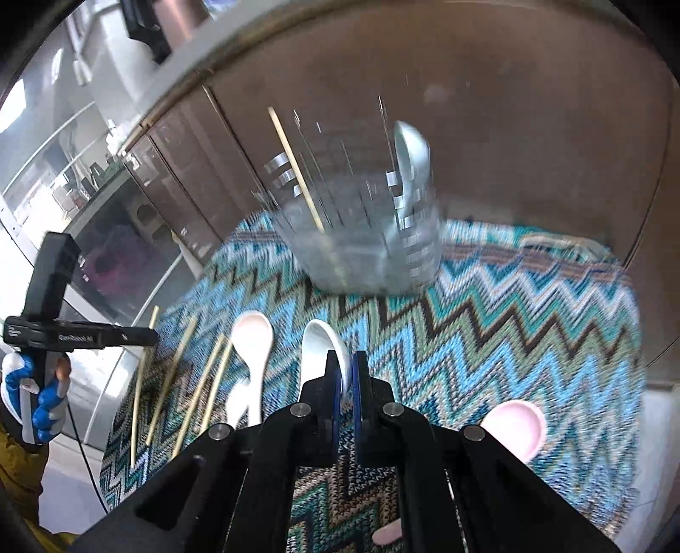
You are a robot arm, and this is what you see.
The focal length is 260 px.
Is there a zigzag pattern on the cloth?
Yes, there is.
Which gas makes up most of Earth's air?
Nitrogen.
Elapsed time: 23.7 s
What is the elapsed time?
23.7 s
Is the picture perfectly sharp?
No, parts of it look blurred, especially around the container at the back.
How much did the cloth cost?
Can't tell from the photo.
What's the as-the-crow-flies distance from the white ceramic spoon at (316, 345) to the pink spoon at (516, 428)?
156 mm
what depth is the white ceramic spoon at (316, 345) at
174 mm
